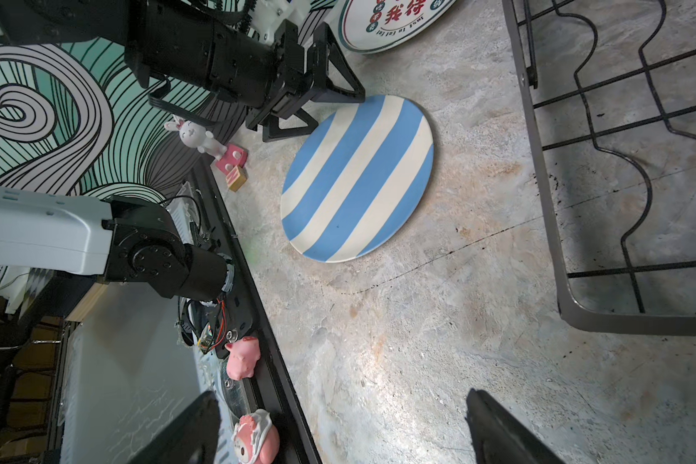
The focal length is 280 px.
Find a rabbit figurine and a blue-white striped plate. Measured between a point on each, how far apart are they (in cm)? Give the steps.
Rabbit figurine: at (195, 136), depth ≈ 46.1 cm
Blue-white striped plate: at (359, 174), depth ≈ 32.7 cm
Gap in the image plane ≈ 27.7 cm
Depth gap = 46.1 − 32.7 = 13.4 cm
Straight-line distance = √(gap in the image plane² + depth gap²) = √(27.7² + 13.4²) = 30.8 cm
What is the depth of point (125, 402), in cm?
44.0
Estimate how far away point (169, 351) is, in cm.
41.9
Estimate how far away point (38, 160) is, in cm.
46.7
